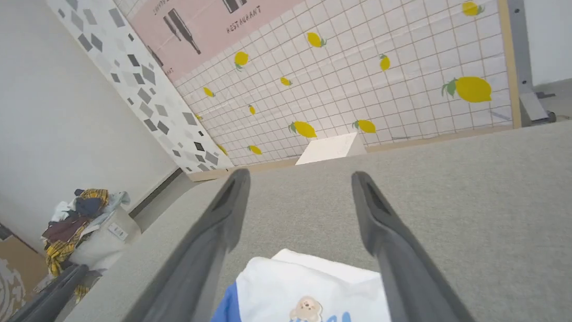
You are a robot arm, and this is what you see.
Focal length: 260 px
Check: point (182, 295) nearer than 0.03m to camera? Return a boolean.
False
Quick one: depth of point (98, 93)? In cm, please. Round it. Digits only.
175
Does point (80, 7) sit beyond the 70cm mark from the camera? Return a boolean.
True
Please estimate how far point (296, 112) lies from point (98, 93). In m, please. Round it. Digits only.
1.52
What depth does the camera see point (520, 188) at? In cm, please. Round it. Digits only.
23
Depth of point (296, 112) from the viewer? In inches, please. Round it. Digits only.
41
